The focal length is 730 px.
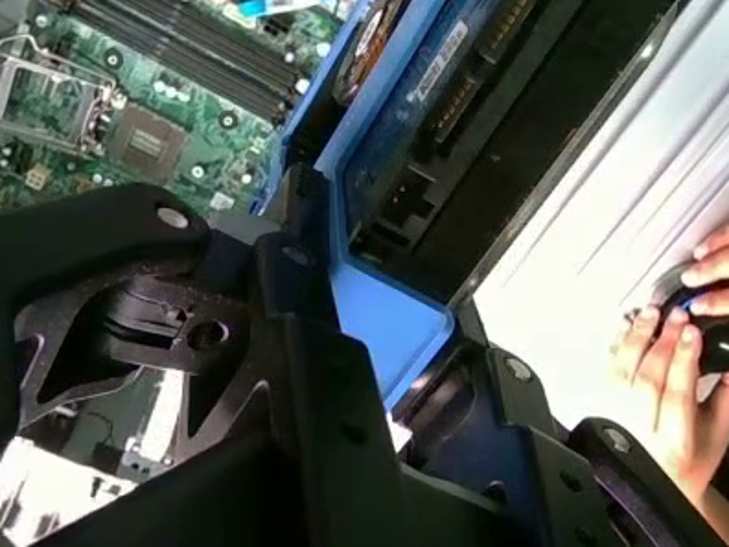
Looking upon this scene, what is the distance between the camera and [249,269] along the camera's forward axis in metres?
0.114

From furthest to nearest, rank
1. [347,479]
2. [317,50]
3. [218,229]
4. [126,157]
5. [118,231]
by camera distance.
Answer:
[126,157], [317,50], [218,229], [118,231], [347,479]

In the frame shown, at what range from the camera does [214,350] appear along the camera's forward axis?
11.1 centimetres

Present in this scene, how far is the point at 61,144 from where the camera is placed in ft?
1.447

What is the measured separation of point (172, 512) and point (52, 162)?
43.1cm

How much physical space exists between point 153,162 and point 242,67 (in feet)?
0.278

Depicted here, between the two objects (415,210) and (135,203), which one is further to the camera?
(415,210)

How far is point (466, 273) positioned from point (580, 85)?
38mm

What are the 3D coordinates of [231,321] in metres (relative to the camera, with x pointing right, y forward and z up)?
(-0.020, 0.109, -0.007)

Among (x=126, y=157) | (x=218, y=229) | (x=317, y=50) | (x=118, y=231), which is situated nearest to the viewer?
(x=118, y=231)

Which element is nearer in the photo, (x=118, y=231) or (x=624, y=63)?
(x=118, y=231)

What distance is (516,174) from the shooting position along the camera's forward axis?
13.2cm

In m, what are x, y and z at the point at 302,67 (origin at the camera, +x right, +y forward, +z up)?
(-0.036, 0.425, 0.119)

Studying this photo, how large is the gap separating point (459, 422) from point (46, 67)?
0.372 metres

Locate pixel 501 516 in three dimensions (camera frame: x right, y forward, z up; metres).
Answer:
(0.018, 0.094, -0.031)

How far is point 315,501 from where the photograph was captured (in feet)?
0.234

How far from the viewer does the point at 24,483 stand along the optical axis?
59.3 cm

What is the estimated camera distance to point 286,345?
0.091 metres

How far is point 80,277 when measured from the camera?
0.088 meters

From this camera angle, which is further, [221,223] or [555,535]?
[221,223]

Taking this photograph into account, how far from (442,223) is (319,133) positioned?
0.079 metres

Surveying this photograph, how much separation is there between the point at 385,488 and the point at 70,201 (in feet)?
0.189

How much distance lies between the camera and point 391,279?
0.449ft
